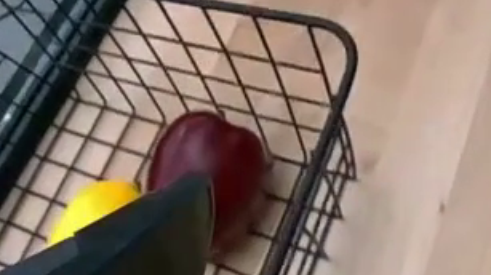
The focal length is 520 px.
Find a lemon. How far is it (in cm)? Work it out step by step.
Pixel: (104, 195)
Opposite edges: (56, 223), (128, 182)
Apparent size = √((128 − 56)² + (223 − 182)²) = 83 px
Real size ≈ 4.7 cm
Depth = focal length × real size / apparent size = 520 × 4.7 / 83 = 29.4 cm
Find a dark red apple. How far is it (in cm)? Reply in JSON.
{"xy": [203, 146], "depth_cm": 28.0}
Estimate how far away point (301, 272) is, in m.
0.29
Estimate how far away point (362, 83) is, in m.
0.34
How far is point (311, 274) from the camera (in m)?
0.30
